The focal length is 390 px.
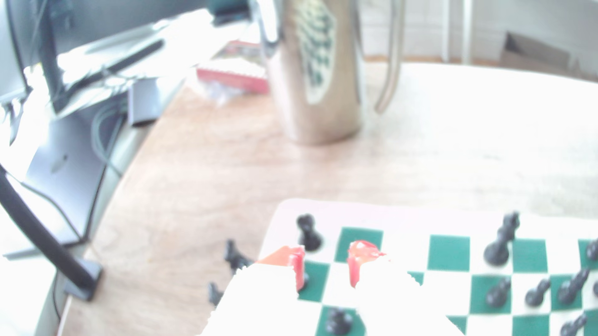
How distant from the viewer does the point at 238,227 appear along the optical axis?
341mm

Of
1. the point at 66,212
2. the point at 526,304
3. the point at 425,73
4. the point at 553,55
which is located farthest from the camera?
the point at 553,55

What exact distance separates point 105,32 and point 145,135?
0.953 feet

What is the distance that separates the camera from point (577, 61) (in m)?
1.541

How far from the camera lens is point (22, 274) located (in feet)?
1.055

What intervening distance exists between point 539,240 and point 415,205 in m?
0.124

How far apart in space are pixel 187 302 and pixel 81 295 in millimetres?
127

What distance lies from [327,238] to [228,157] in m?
0.156

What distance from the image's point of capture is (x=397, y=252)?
0.299 metres

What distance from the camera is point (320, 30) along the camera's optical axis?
30.3 cm

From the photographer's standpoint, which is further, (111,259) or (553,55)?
(553,55)

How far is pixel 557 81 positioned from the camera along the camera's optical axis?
0.439 m

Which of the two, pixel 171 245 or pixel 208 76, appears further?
pixel 208 76

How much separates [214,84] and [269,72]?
6.15 inches

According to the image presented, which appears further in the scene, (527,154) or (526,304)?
(527,154)

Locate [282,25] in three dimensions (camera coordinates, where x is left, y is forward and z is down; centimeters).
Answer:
(2.7, 29.9, -12.6)

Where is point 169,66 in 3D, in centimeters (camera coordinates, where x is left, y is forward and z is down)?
(25.6, 61.5, -19.6)

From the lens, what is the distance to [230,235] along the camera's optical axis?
0.336 meters

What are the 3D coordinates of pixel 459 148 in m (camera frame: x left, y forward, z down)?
(-0.149, 0.370, -0.028)

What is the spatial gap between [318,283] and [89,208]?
28.9cm

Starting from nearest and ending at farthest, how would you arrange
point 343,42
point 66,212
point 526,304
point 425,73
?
point 526,304, point 343,42, point 66,212, point 425,73

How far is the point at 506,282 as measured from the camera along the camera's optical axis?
0.233m

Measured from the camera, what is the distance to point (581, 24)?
4.532 feet
